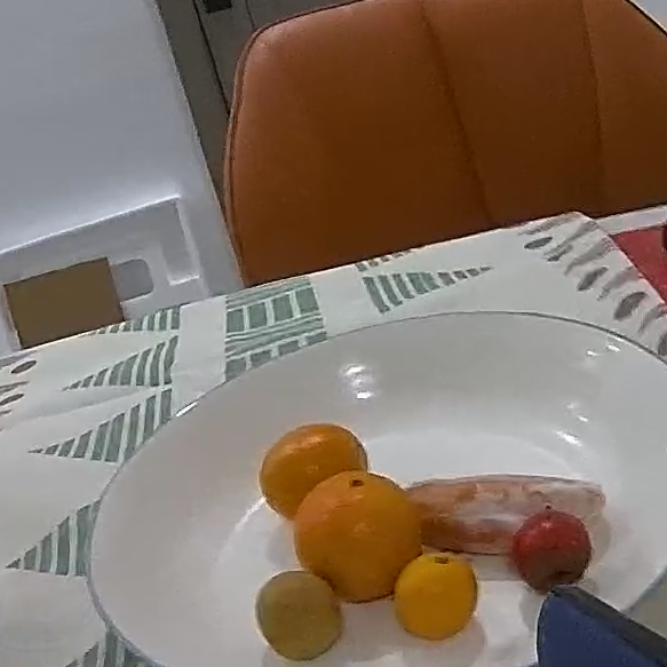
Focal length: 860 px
Determine whether the little yellow citrus must move left or right to become horizontally centred in the image.
left

Pretend the robot grabs the white plate at x=580, y=386 and brings it to the greenish round fruit at x=296, y=614. Does the gripper carry it left or right in the frame?
left

Is the small red fruit at x=552, y=548 sitting left or right of the greenish round fruit at x=296, y=614 in the photo?
right

Ignoring left and right, is the greenish round fruit at x=296, y=614 up or down from the wrapped pinkish fruit at x=500, y=511 in the picture?
down

Is the greenish round fruit at x=296, y=614 too wide for gripper fingers that max out at 1.1 cm? Yes or no?
yes

